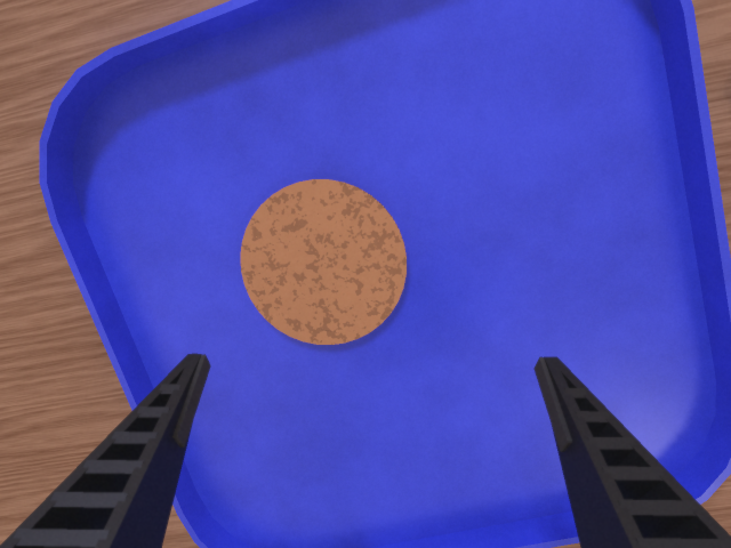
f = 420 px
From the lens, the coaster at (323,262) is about 22.4 cm away.
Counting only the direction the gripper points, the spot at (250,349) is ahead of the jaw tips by 6.4 cm.
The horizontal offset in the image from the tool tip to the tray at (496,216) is 6.3 cm right.
